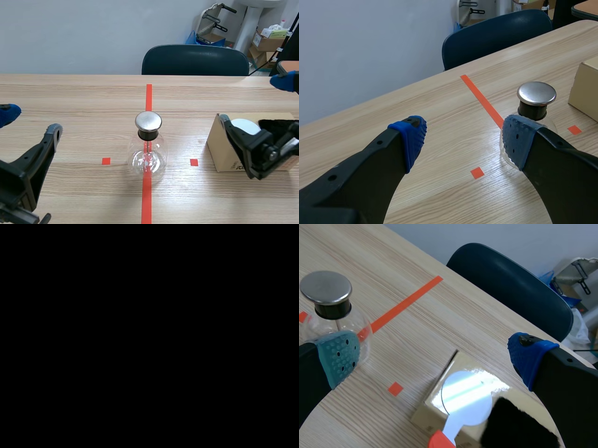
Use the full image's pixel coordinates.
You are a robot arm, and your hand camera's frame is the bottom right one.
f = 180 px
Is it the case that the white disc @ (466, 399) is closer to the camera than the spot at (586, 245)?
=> yep
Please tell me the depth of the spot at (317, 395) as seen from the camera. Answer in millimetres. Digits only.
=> 84
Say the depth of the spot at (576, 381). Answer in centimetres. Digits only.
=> 6.7
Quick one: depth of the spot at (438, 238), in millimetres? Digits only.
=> 1034
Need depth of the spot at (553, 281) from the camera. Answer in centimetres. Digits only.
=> 177.1
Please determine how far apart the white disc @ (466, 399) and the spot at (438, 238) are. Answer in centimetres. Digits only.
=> 102.6
